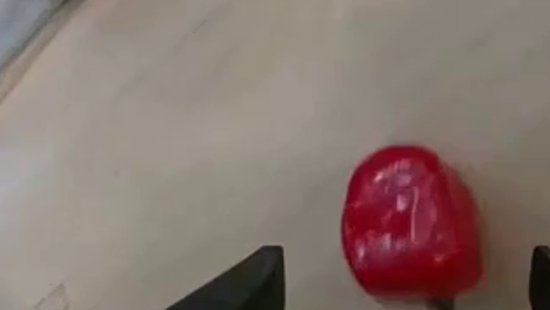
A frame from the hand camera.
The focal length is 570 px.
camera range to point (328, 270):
15cm
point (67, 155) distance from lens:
20cm
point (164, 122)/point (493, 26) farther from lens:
point (164, 122)
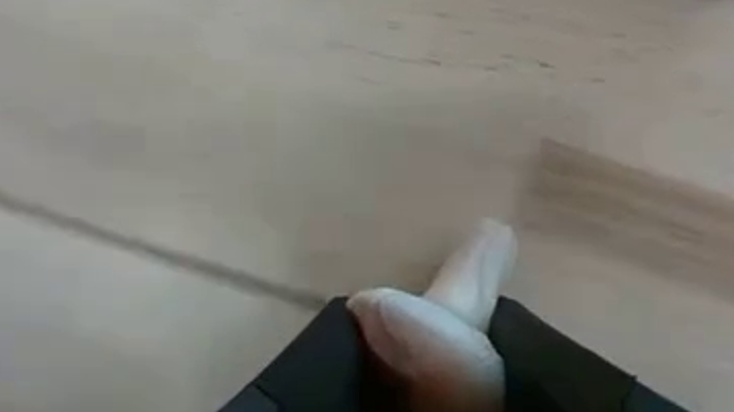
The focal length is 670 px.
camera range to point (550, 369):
8cm
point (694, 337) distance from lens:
12cm
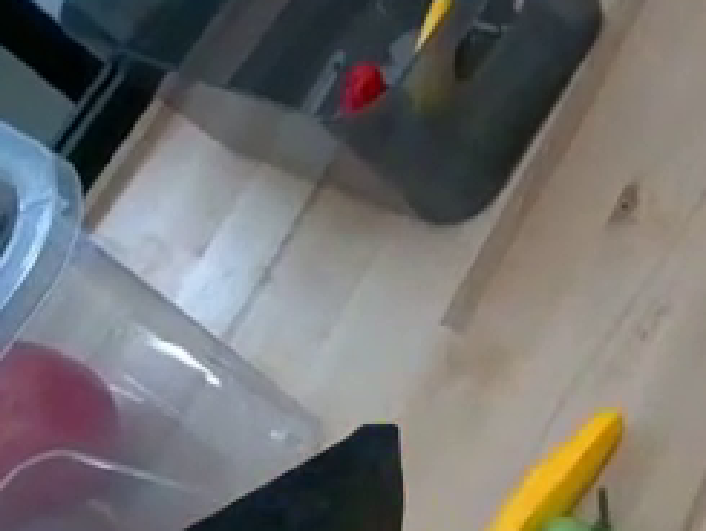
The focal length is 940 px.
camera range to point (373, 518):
10cm
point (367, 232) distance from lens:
40cm
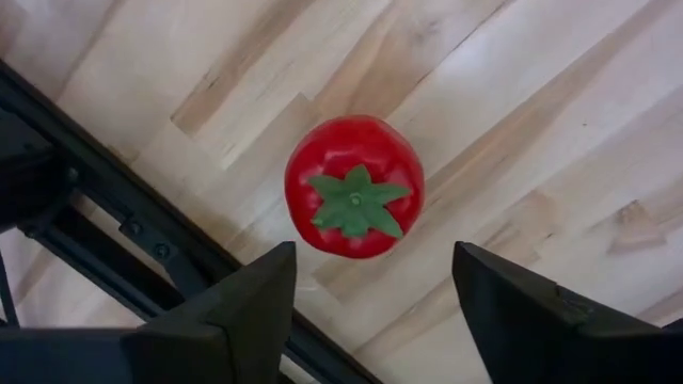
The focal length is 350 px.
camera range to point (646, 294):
22cm
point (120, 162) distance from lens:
21cm
